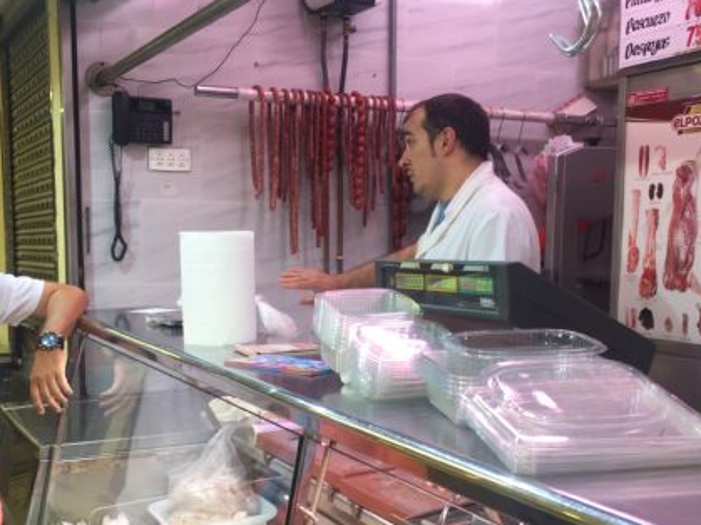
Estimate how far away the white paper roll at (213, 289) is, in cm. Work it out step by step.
Edge pixels: (215, 230), (218, 348)
Real size across the view ≈ 30.5 cm
Size in the image = sqrt((218 - 215)^2 + (348 - 230)^2) = 118 px
Focal length ≈ 840 px
Distance from the camera = focal length * real size / size in the image = 840 * 30.5 / 118 = 217.1 cm
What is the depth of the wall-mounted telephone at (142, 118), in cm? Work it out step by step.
Edge pixels: (111, 118), (173, 118)
Real size across the view ≈ 30.8 cm
Size in the image = 173 - 111 = 62 px
Distance from the camera = focal length * real size / size in the image = 840 * 30.8 / 62 = 417.3 cm
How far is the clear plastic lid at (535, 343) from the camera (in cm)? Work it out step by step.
Edge pixels: (445, 341), (600, 341)
Real size across the view ≈ 26.6 cm
Size in the image = 600 - 445 = 155 px
Distance from the camera = focal length * real size / size in the image = 840 * 26.6 / 155 = 144.2 cm
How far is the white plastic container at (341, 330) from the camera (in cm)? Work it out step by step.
Edge pixels: (324, 360), (410, 298)
Real size across the view ≈ 23.0 cm
Size in the image = sqrt((410 - 324)^2 + (360 - 298)^2) = 106 px
Distance from the camera = focal length * real size / size in the image = 840 * 23.0 / 106 = 182.3 cm
